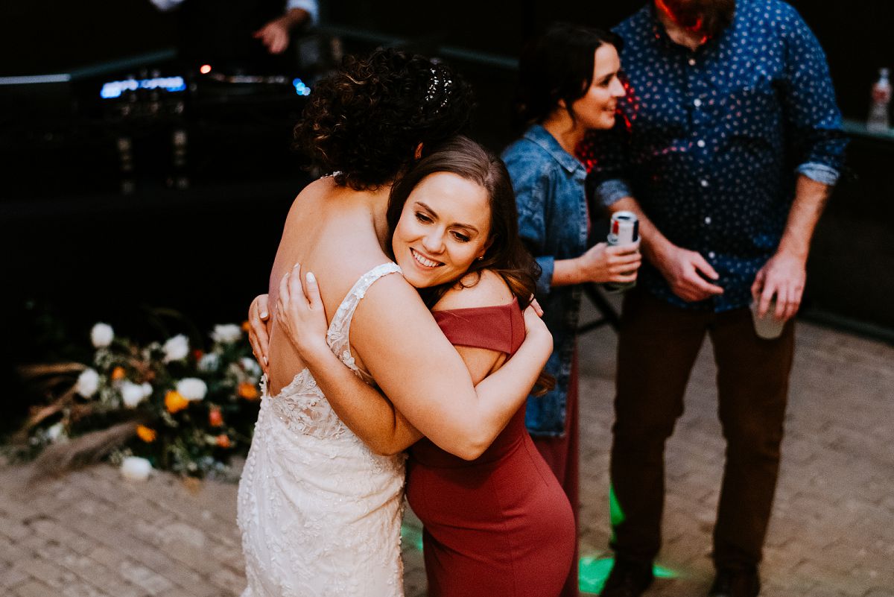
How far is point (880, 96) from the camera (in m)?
5.418
